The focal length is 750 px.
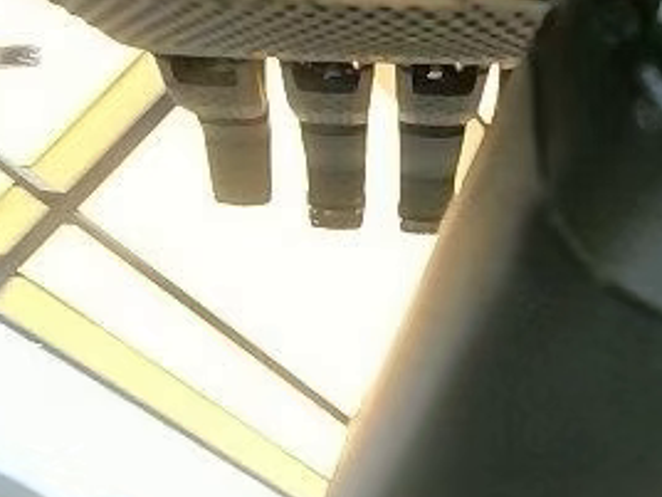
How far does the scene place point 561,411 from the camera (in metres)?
0.06

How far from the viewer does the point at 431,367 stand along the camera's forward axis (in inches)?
2.60

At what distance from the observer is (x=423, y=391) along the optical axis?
67 millimetres

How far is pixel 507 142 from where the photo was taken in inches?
2.33

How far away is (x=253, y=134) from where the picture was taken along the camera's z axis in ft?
0.46

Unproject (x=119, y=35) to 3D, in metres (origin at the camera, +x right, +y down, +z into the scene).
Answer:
(-0.021, -0.021, 0.079)

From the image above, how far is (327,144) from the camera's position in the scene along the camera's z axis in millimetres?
152

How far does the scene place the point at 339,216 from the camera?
0.16 metres

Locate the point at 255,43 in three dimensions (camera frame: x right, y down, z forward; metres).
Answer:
(-0.007, -0.021, 0.078)

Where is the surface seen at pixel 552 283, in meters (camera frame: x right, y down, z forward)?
(0.017, 0.003, 0.056)

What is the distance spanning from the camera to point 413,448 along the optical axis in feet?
0.22

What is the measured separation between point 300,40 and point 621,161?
0.04 meters

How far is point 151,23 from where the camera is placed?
0.250 feet
